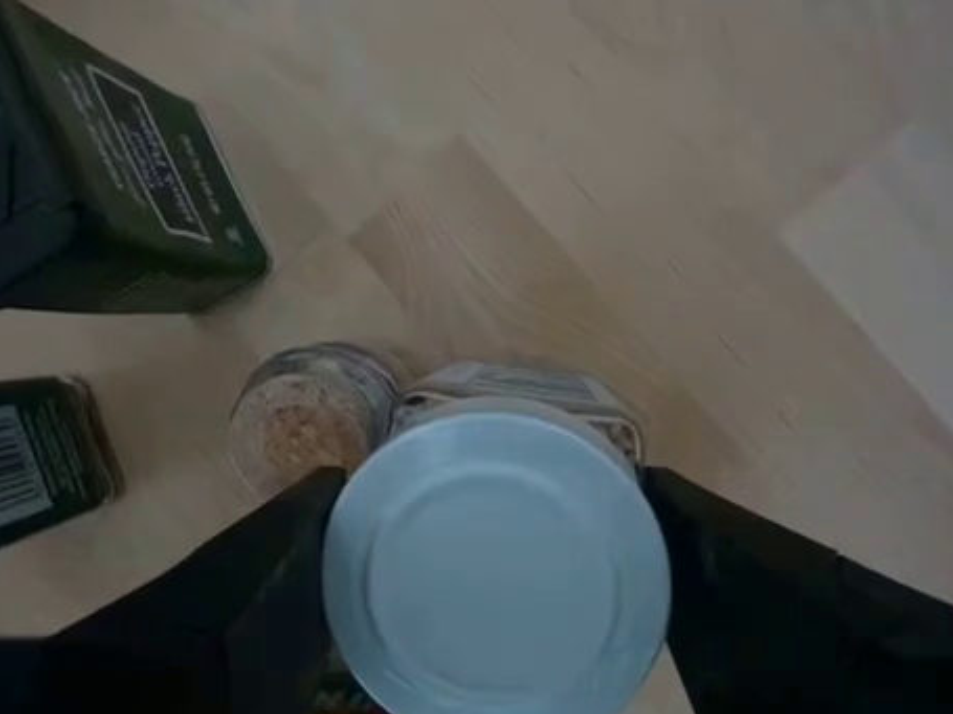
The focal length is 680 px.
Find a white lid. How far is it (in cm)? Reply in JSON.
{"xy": [497, 578], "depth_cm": 8.6}
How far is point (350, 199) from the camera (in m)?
0.19
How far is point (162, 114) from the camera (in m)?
0.17
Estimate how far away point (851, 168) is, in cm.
16.9
